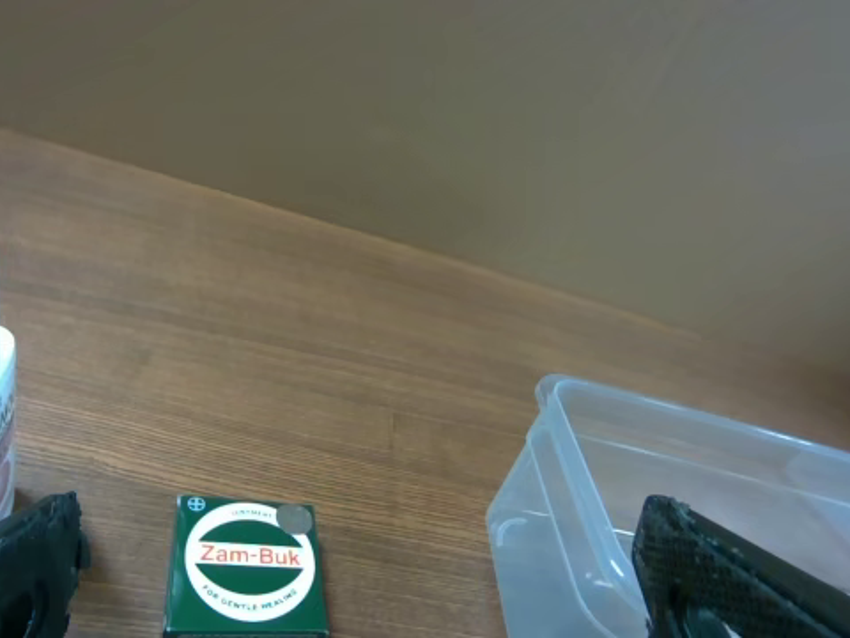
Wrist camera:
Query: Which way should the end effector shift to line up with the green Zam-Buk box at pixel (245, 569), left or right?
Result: left
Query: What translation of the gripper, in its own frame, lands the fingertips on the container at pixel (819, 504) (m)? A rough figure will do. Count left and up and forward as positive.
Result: [-0.28, -0.18, 0.19]
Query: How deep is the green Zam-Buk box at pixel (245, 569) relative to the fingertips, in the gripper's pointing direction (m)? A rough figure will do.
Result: 0.10
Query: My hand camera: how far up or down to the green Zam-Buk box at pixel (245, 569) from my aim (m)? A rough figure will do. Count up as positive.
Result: -0.13
